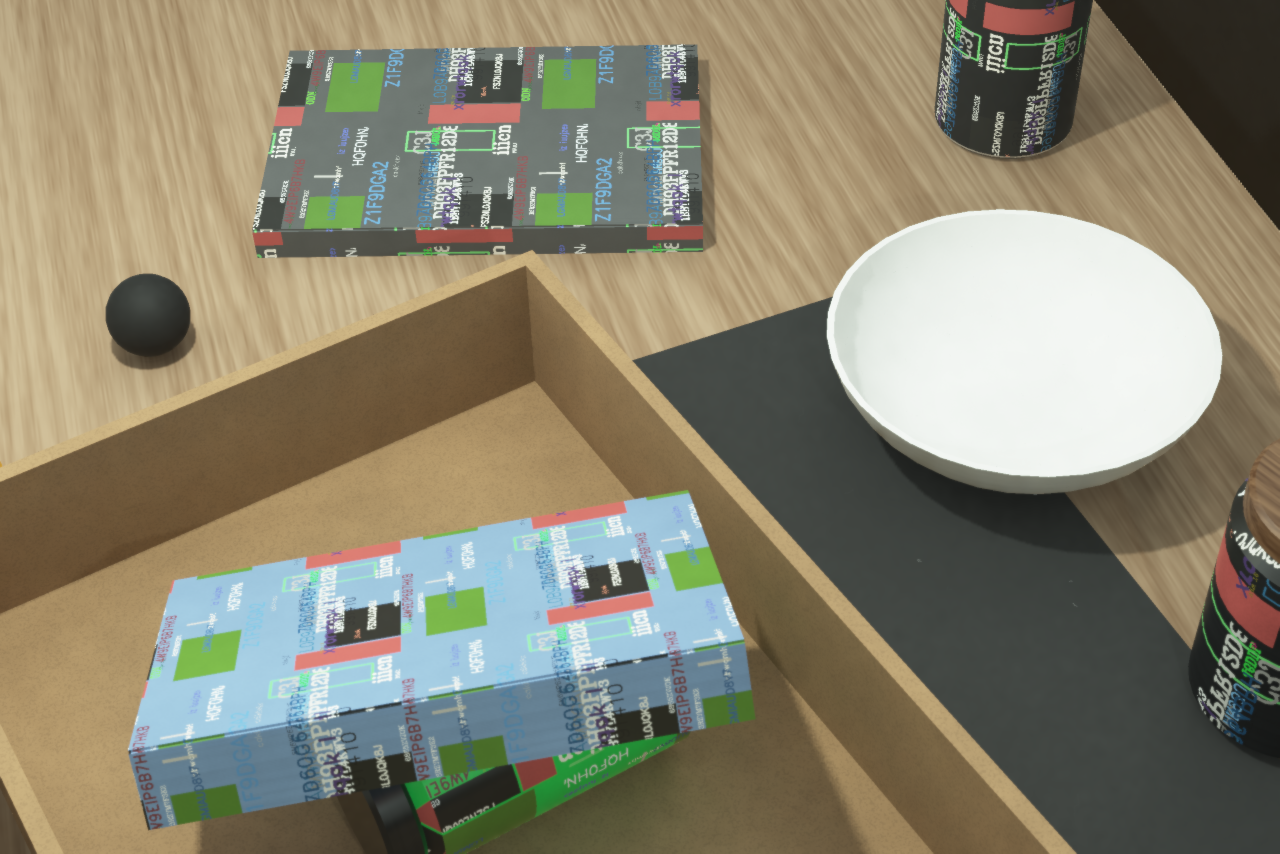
I need to know: is the book at (x=436, y=659) nearer the camera than the surface at (x=1085, y=347) is?
Yes
Between the surface at (x=507, y=208) and the bowl at (x=1023, y=350), what's the distance? A rough figure will do. Say it as you would aloud.
Eleven inches
Which one is less deep in the scene, the bowl at (x=1023, y=350) or the surface at (x=662, y=650)?
The surface at (x=662, y=650)
How far do you reckon the ball at (x=147, y=315) is from the surface at (x=529, y=821)? A rough figure will do. Say it as you would aloud.
Thirteen inches
What is the distance between the camera and the surface at (x=1273, y=846)? A rough figure will do. Say it as you would aloud.
Thirty-one inches
